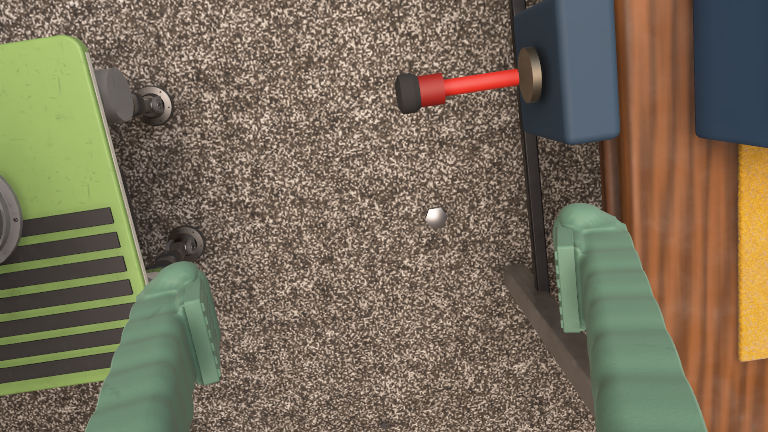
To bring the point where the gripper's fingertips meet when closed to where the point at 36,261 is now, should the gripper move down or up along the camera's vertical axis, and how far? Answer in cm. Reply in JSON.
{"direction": "down", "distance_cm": 5.0}

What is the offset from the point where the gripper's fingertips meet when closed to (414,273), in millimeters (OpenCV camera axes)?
(83, 129, 1253)

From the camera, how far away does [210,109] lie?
1377 millimetres

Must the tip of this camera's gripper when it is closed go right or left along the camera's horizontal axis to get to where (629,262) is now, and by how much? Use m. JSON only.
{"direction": "right", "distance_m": 0.076}

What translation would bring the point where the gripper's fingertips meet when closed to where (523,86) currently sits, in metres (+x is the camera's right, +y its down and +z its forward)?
(0.137, -0.153, 0.309)

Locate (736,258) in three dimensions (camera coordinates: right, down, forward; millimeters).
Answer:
(428, 52, 668)

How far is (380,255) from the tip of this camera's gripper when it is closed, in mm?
1242

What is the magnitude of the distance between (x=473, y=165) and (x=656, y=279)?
78.5 cm

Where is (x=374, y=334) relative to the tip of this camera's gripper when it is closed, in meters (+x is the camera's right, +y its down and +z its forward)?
(-0.026, 0.301, 1.290)

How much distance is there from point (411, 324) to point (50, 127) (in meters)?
0.987

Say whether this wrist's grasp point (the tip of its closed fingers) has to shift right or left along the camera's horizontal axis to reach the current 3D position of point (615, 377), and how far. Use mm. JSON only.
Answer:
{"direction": "right", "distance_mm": 48}

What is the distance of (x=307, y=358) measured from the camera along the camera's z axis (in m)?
1.534

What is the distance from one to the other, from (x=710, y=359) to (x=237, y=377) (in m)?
1.211

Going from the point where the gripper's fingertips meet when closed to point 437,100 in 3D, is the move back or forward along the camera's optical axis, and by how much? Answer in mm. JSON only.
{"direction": "forward", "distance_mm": 290}

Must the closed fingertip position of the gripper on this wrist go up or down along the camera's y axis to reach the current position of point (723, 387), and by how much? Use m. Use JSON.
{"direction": "down", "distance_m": 0.194}

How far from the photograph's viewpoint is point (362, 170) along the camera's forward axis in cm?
142.0

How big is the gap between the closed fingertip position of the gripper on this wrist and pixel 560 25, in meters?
0.331

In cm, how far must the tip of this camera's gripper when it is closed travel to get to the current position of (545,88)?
35.5

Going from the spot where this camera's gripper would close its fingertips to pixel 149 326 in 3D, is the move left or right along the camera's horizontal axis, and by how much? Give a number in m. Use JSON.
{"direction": "left", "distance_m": 0.076}

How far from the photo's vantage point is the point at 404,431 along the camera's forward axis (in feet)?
5.225
